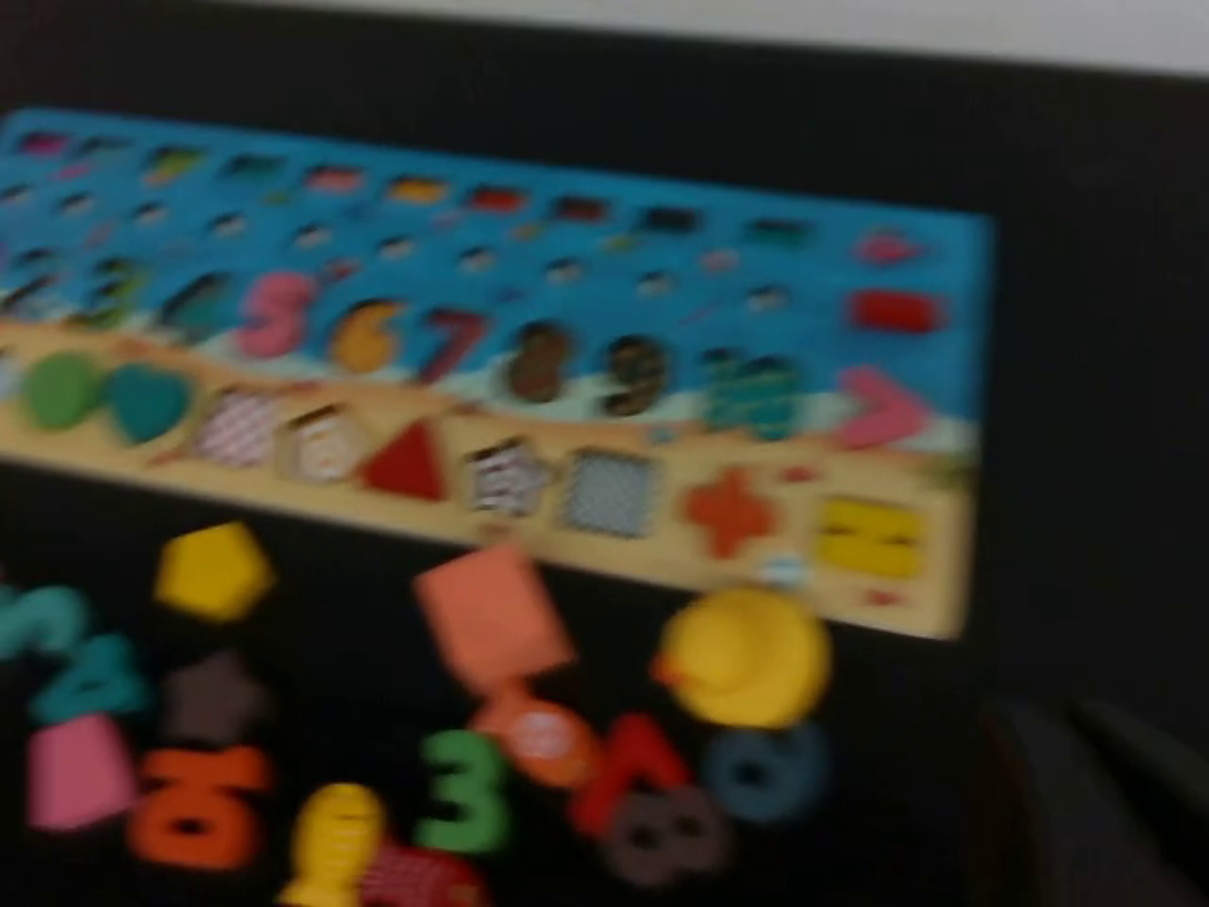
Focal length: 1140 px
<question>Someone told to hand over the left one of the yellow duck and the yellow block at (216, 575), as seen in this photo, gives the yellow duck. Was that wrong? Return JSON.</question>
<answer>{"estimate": "yes"}</answer>
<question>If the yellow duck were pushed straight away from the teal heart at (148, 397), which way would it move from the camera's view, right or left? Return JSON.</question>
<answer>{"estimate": "right"}</answer>
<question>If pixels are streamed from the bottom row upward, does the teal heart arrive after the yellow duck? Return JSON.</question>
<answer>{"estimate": "yes"}</answer>
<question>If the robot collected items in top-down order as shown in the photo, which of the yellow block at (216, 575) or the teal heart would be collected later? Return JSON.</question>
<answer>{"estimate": "the yellow block"}</answer>
